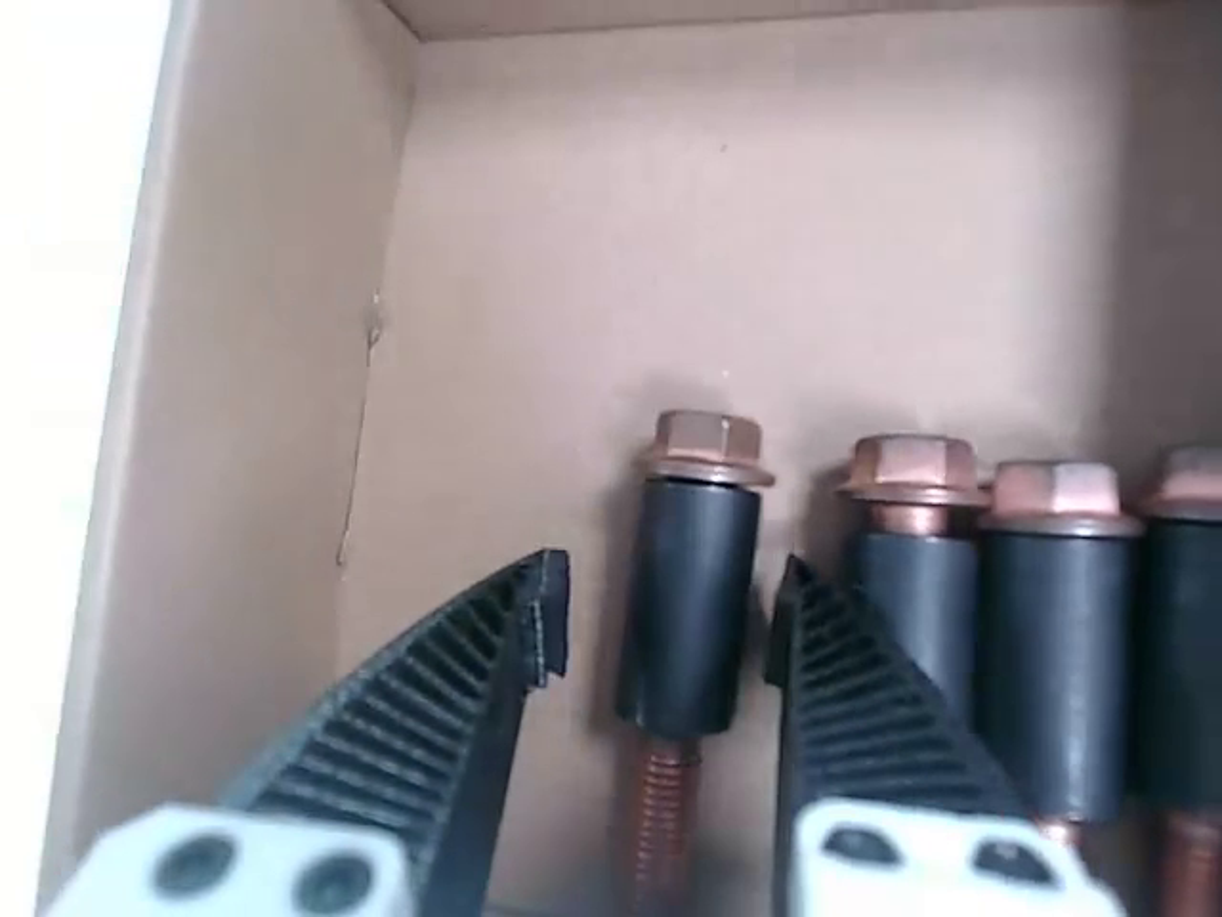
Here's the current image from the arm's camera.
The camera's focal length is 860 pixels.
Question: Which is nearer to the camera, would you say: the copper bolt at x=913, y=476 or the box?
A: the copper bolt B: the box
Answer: A

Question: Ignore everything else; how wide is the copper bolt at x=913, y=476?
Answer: 1.9 cm.

